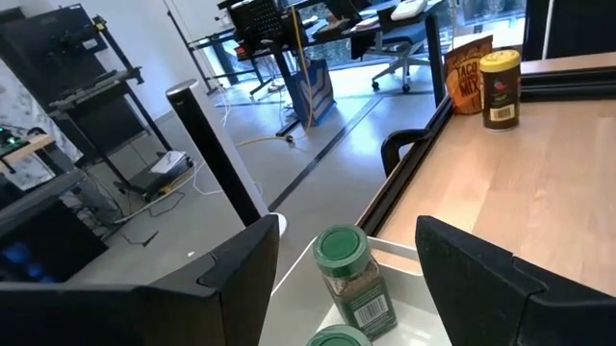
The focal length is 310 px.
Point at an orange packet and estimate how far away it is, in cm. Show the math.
Position in the image: (467, 73)
Edges: (457, 114), (471, 41)
Span in pixels = sqrt((471 - 457)^2 + (114 - 41)^2) = 74 px
Actual span: about 11.8 cm
Distance from the camera = focal length * actual span / span in pixels = 310 * 11.8 / 74 = 49.4 cm
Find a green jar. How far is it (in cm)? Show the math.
Position in the image: (348, 280)
Edges: (330, 292), (380, 271)
Span in pixels = sqrt((380 - 330)^2 + (292 - 271)^2) = 54 px
Actual span: about 4.2 cm
Distance from the camera = focal length * actual span / span in pixels = 310 * 4.2 / 54 = 24.1 cm
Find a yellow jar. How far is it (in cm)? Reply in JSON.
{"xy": [500, 88], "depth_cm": 43.9}
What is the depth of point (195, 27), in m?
3.821
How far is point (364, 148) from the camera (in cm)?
228.2
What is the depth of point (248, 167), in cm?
265.0
